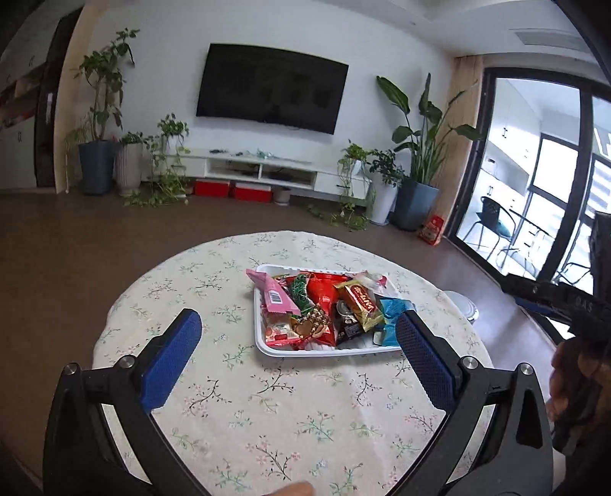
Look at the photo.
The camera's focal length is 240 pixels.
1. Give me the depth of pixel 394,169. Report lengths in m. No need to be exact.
About 2.10 metres.
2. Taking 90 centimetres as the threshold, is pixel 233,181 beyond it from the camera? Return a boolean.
True
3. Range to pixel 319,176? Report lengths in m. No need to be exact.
About 2.03 metres.
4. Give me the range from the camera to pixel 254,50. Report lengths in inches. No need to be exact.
About 63 inches.
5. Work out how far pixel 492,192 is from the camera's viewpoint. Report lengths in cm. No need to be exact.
About 227 centimetres.
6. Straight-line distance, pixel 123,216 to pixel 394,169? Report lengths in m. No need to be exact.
About 2.46 metres.
